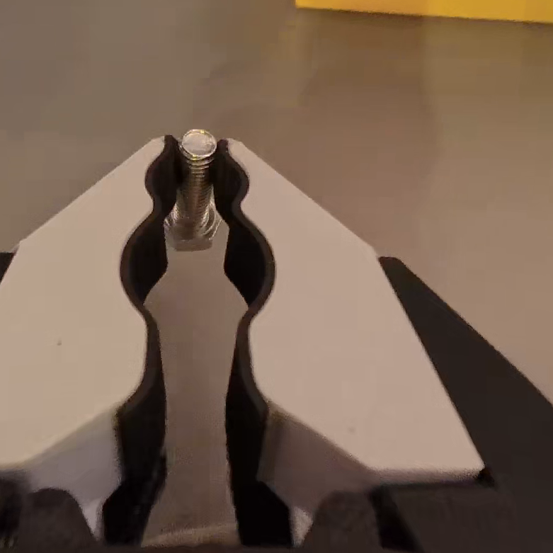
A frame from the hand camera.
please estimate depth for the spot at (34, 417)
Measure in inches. 2.7 in, roughly.
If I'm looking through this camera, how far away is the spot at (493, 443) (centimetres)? 7.4 cm from the camera.
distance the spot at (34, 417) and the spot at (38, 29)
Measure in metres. Roughly 0.213 m.
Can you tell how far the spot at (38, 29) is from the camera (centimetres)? 22.4 cm from the camera.
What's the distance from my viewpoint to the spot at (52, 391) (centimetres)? 7.1 cm.
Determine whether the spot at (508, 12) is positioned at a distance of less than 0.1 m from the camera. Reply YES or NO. NO
